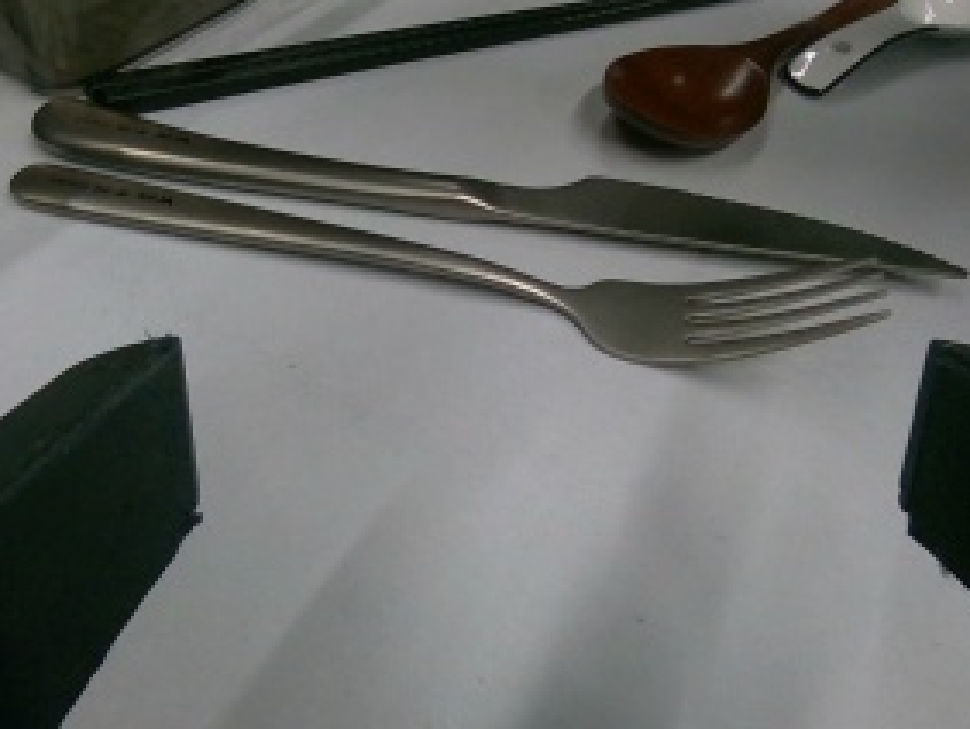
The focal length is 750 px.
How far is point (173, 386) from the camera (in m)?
0.080
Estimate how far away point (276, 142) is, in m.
0.195
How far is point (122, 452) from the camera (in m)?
0.072
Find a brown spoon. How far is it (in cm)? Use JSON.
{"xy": [686, 91], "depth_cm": 21.1}
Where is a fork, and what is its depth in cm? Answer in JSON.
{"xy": [710, 321], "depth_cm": 17.1}
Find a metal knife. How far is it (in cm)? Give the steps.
Location: (610, 208)
Edge pixels: (32, 126), (941, 259)
Apparent size = √((941 − 32)² + (259 − 126)²) = 919 px
Actual size ≈ 22.6 cm
Depth = focal length × actual size / apparent size = 750 × 22.6 / 919 = 18.4 cm
